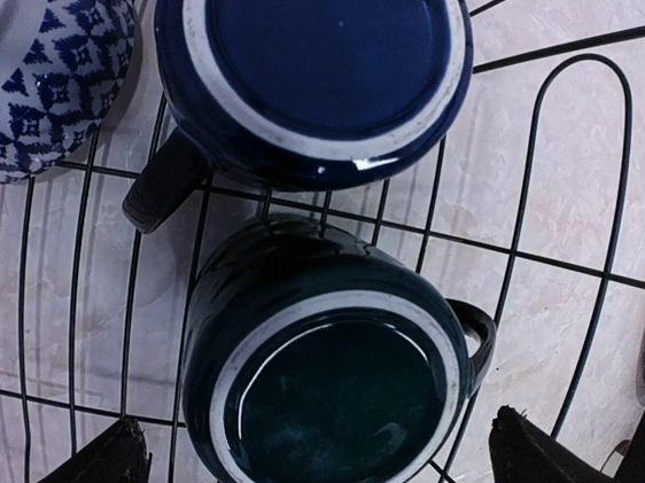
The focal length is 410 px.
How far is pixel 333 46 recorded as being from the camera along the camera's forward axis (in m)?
0.086

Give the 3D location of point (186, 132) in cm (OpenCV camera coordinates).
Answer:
(-3.1, -2.5, 8.8)

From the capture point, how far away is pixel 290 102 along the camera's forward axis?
8.5cm

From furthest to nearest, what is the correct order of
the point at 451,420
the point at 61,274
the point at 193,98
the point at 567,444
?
1. the point at 567,444
2. the point at 61,274
3. the point at 451,420
4. the point at 193,98

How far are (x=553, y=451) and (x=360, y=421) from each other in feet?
0.166

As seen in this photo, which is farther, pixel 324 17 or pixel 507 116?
pixel 507 116

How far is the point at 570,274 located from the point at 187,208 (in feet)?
0.880

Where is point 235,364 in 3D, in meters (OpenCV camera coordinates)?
(-0.020, 0.028, 0.089)

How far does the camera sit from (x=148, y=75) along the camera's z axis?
0.170 metres

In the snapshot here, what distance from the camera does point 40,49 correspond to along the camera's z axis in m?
0.098

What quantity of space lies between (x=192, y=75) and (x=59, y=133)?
84 millimetres

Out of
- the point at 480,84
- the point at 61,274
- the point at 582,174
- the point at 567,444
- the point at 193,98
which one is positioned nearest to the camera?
the point at 193,98

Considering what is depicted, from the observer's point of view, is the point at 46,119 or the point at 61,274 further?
the point at 61,274

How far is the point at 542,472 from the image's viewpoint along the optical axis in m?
0.067

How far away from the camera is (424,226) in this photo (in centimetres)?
22.2

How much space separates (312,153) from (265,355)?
0.047m

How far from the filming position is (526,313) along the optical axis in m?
0.258

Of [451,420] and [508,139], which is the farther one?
[508,139]

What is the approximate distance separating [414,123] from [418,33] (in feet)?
0.077

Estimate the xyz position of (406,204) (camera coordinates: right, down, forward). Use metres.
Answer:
(0.046, -0.020, 0.217)

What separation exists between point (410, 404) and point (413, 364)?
0.013m

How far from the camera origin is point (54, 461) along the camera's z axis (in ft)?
0.584

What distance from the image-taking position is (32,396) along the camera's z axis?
0.171m
